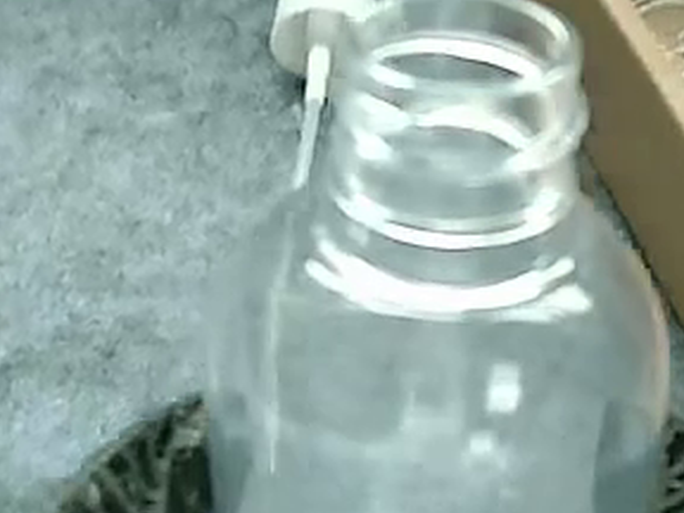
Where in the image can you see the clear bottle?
[419,357]

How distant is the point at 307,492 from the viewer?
0.333 feet

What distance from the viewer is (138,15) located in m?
0.257

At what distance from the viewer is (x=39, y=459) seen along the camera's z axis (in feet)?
0.668

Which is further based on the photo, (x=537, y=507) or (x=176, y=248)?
(x=176, y=248)

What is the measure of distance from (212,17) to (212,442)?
165 millimetres

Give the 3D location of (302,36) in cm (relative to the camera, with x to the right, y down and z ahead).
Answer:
(-0.9, -4.8, 23.4)

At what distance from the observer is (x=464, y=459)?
0.096 meters

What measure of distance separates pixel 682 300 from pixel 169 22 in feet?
0.442

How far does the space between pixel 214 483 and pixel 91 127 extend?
145 mm

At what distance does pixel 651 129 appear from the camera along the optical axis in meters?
0.200

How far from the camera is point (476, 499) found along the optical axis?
97mm

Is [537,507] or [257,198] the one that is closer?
[537,507]

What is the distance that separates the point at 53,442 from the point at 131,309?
0.030 metres

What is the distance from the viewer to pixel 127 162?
236mm

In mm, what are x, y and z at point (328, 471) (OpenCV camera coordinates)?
(-1, 20, 100)

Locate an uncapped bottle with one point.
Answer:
[419, 286]

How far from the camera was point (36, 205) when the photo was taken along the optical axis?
231 millimetres
